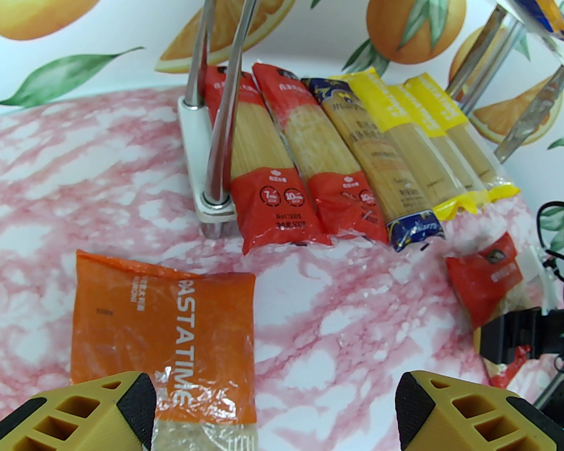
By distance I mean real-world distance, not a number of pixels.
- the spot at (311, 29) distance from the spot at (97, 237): 49.7 cm
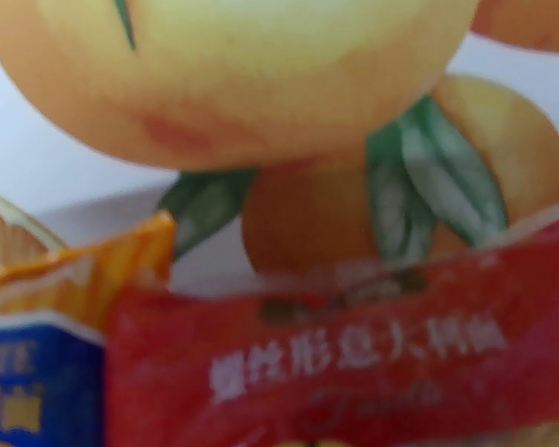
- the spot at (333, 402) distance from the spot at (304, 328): 2.4 cm
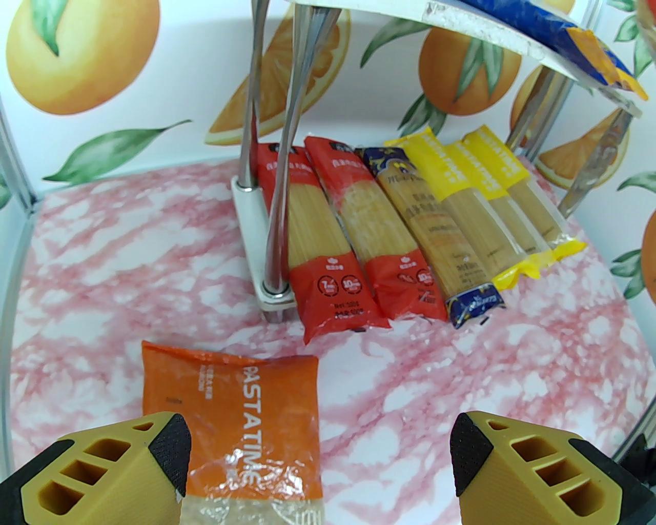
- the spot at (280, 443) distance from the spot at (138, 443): 24.4 cm
